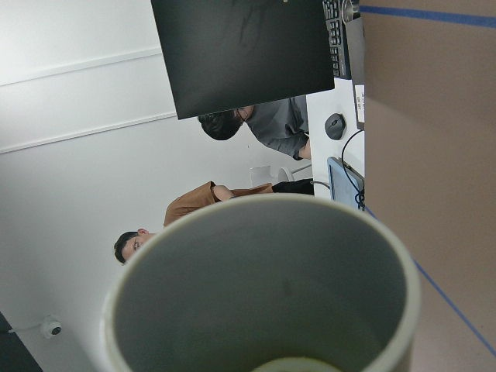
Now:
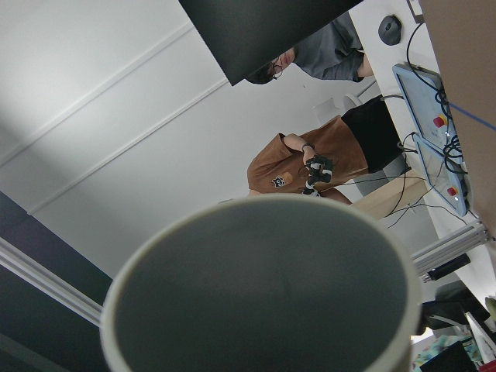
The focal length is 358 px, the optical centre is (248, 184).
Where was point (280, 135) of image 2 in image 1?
[211, 183]
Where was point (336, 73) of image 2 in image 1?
[280, 145]
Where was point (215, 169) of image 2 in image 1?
[136, 193]
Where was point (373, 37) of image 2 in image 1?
[320, 127]
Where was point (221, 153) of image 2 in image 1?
[147, 180]
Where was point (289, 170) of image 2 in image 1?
hidden
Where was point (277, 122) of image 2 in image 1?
[212, 169]
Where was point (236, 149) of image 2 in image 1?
[164, 181]
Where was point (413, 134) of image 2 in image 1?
hidden
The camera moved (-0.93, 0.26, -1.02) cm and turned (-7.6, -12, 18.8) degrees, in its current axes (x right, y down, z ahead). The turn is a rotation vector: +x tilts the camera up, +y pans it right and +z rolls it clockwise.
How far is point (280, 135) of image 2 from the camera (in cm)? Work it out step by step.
In image 1: (211, 183)
Lens distortion: small
With the camera's turn undone = (211, 183) rotated by (7.6, 12, -18.8) degrees = (279, 136)
Shift in x = 279 - 280 = -1 px, too small to triangulate
Depth ~ 203.0 cm
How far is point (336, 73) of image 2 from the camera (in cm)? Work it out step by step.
In image 1: (280, 145)
Lens distortion: small
With the camera's turn undone = (280, 145) rotated by (7.6, 12, -18.8) degrees = (335, 73)
Shift in x = 335 - 336 = -1 px, too small to triangulate
Depth ~ 166.7 cm
